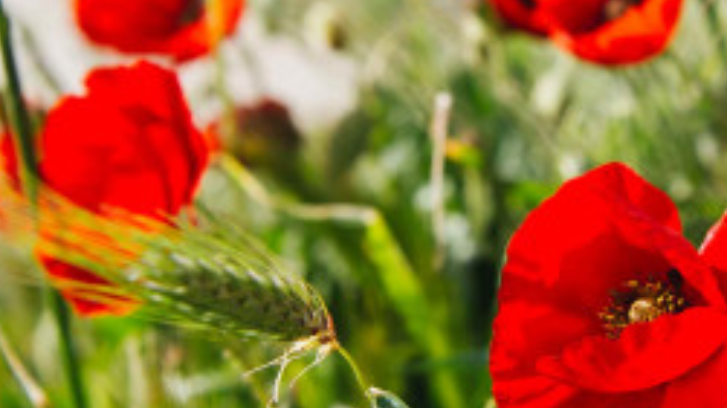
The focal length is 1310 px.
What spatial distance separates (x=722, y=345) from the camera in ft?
1.50

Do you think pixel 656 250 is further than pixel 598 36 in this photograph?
No

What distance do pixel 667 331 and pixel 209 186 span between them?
70 cm

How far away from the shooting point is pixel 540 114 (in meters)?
0.80

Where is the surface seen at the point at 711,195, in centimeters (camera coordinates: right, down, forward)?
(20, -1, 77)

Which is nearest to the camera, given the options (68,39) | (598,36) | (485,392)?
(598,36)

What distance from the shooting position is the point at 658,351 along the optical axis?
45cm

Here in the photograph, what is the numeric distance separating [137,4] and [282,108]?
11 cm

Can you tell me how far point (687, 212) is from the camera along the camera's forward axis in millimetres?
749

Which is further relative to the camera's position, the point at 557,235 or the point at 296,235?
the point at 296,235

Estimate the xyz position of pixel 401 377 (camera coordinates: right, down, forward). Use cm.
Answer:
(2, 10, 77)

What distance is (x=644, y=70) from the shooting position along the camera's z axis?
0.84 m

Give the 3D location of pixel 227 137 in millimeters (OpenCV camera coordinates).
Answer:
(-84, -41, 814)

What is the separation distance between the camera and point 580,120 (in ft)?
2.94

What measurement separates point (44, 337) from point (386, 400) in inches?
20.0

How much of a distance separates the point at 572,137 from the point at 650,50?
23 cm

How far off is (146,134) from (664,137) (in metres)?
0.35

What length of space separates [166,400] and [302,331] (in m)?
0.24

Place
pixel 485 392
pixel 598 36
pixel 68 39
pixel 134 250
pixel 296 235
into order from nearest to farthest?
pixel 134 250, pixel 598 36, pixel 485 392, pixel 296 235, pixel 68 39

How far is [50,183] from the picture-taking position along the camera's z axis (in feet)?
1.94

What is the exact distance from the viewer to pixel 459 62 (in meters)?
1.01

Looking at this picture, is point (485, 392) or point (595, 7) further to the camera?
point (485, 392)

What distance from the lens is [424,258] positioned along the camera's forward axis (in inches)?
31.7
